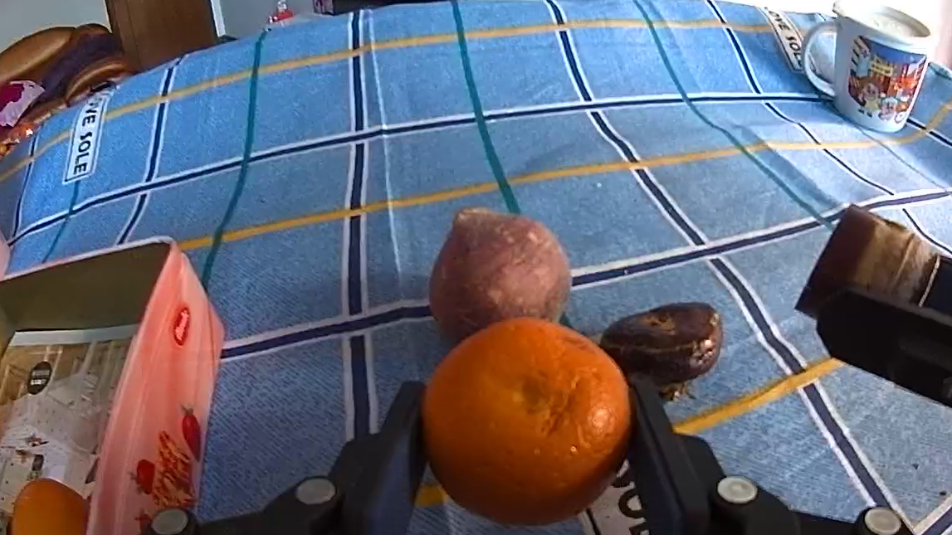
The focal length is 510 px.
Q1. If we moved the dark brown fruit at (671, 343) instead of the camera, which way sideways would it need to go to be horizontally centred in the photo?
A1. left

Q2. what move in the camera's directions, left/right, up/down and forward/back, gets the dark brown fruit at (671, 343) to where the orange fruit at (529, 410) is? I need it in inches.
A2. left 2; down 0; back 2

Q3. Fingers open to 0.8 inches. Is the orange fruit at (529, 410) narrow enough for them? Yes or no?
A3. no

